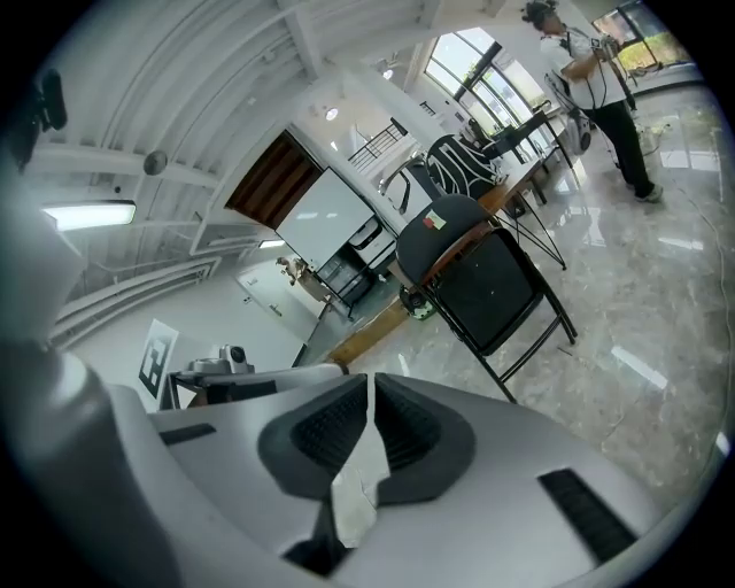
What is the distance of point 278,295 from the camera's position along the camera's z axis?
362.8 cm

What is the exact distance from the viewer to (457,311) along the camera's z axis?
64.6 cm

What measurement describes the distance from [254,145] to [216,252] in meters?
1.869

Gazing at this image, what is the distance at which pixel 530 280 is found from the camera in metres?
0.622

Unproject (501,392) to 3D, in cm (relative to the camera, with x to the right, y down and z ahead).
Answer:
(69.4, 53.8, 69.6)

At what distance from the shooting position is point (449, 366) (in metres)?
1.095

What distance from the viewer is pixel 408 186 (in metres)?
2.012

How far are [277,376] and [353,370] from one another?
213.1cm

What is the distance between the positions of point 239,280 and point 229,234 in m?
1.026

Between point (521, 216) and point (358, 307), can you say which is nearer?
point (521, 216)

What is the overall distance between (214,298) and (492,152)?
4537mm

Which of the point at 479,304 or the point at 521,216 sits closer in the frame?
the point at 479,304

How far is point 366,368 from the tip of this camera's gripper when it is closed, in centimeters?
193.5

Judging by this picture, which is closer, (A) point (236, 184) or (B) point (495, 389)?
(B) point (495, 389)

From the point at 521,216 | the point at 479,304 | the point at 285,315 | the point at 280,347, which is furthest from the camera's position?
the point at 285,315

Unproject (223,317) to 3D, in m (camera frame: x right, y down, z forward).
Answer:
(-2.399, 0.468, 2.366)

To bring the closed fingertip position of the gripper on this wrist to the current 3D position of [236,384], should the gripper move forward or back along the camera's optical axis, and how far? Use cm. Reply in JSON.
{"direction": "back", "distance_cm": 2.7}

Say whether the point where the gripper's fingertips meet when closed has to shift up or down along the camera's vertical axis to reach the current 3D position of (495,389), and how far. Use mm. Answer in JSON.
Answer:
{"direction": "down", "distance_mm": 486}

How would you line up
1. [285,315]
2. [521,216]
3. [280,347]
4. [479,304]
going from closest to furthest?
[479,304] → [521,216] → [280,347] → [285,315]

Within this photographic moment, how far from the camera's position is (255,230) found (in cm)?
308.2

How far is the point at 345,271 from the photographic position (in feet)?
9.425

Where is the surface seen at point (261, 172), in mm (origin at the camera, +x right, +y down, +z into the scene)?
(-1502, -1637, 1938)

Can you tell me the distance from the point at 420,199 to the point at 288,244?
6.365 feet

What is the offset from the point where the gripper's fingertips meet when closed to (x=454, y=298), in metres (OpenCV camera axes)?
(0.342, -0.019, 0.529)

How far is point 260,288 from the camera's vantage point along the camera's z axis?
335.6 centimetres

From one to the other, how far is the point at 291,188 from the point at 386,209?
167.3cm

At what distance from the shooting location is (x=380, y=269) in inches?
107.12
